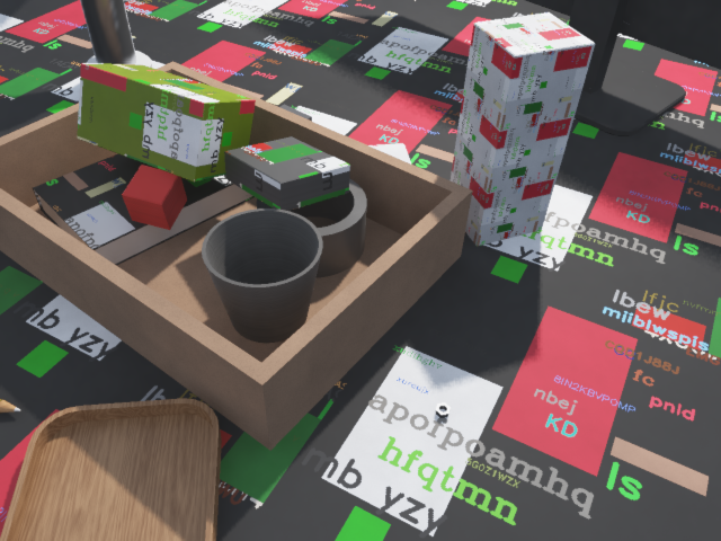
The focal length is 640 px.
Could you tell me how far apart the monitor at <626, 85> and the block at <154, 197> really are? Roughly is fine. 63 centimetres
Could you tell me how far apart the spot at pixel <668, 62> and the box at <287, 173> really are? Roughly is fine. 67 centimetres
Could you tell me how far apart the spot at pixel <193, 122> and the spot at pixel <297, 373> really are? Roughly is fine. 24 centimetres
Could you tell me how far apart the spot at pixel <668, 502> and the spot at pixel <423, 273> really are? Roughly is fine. 24 centimetres
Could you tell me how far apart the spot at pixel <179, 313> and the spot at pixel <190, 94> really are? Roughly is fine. 21 centimetres
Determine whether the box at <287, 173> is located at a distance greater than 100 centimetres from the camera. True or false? false
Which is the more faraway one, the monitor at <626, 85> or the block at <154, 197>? the monitor
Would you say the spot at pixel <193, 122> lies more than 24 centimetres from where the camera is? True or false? true
